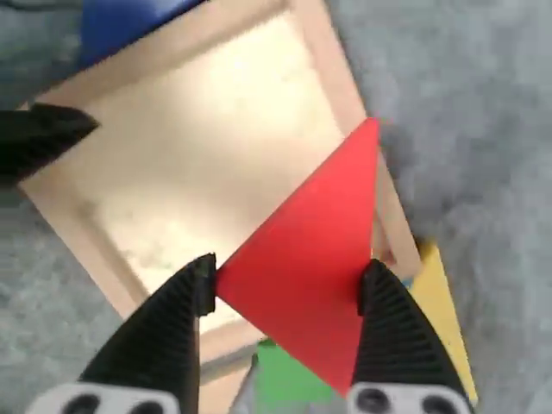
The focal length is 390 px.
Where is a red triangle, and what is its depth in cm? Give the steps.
Pixel: (291, 278)
Endpoints: (246, 241), (369, 258)
Span in pixels = √((369 - 246)² + (258 - 241)²) = 124 px
Actual span ≈ 4.0 cm
Depth = focal length × actual span / span in pixels = 390 × 4.0 / 124 = 12.6 cm
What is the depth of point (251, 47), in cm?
13.9
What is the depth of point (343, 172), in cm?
12.0
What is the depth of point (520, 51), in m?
0.144
